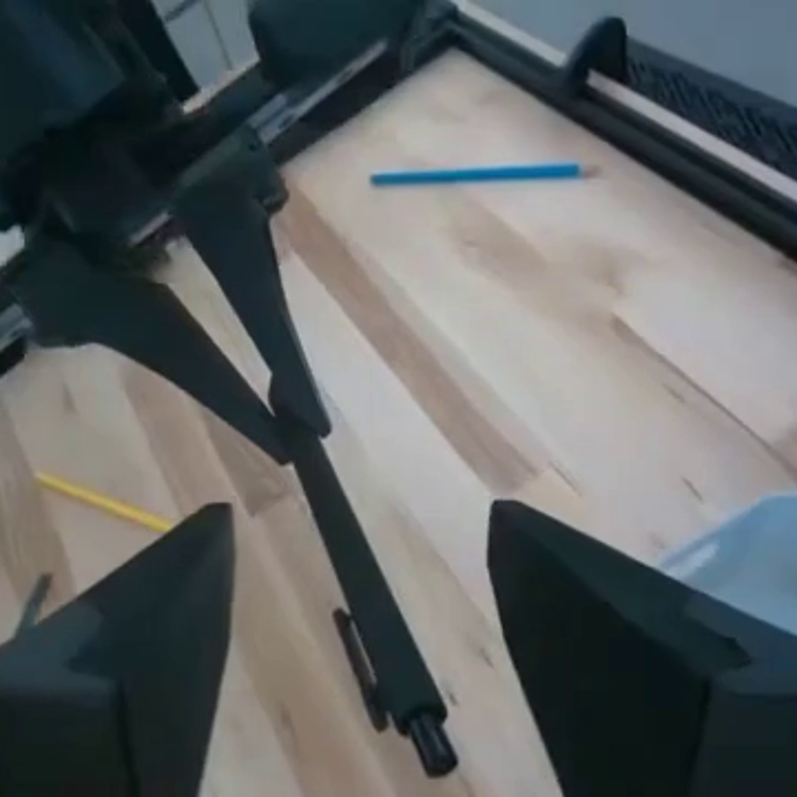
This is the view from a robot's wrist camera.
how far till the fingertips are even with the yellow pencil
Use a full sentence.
Along the tool axis, the yellow pencil sits beyond the tool tip by 36.1 cm.
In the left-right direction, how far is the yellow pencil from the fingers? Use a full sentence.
Taken left-right from the claw, the yellow pencil is located 14.3 cm left.
